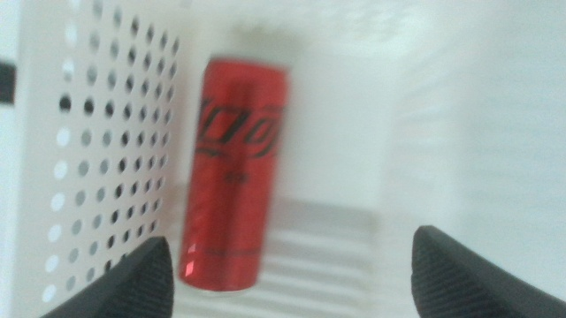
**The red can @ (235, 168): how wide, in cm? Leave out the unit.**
4.9

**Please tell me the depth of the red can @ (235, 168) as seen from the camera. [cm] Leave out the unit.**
23.6

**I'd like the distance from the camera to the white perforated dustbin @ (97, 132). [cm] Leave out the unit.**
21.2

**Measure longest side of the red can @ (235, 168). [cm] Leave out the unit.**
13.6

